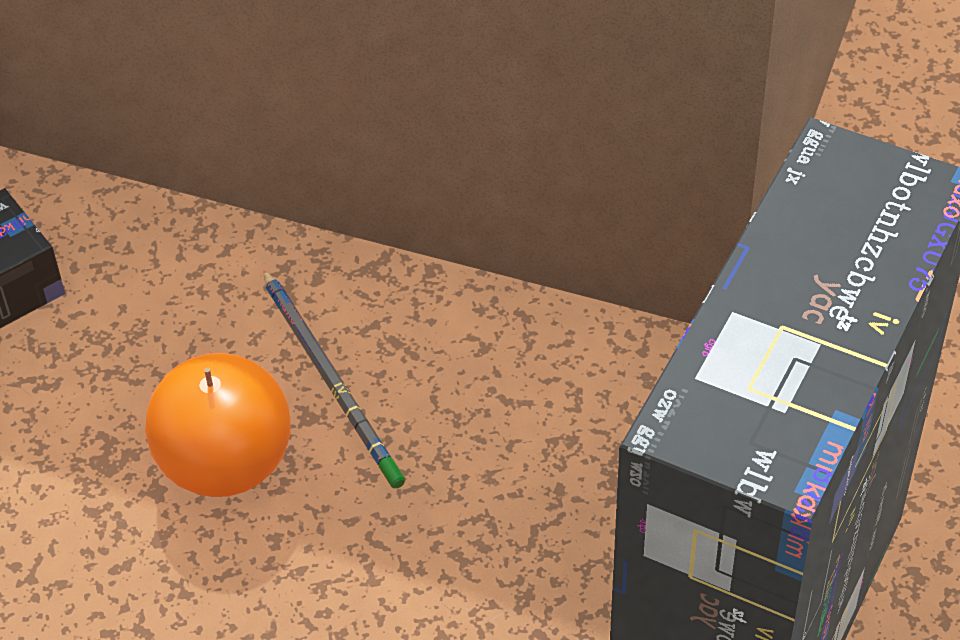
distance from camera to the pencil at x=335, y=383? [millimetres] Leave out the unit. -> 944
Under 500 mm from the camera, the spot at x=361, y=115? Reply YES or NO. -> NO
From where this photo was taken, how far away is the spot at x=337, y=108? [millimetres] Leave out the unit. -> 941
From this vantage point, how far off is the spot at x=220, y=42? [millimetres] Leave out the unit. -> 934
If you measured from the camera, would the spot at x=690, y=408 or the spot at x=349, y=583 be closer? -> spot at x=690, y=408
